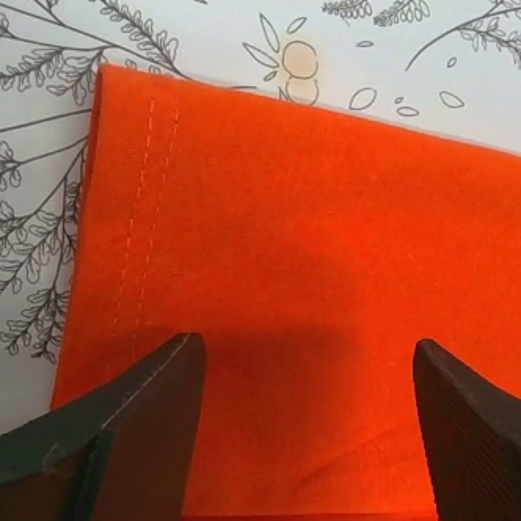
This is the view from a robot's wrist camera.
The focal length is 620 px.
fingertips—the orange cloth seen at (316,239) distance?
approx. 0.033 m
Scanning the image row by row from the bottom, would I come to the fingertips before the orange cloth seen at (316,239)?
yes
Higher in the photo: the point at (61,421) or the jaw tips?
the jaw tips
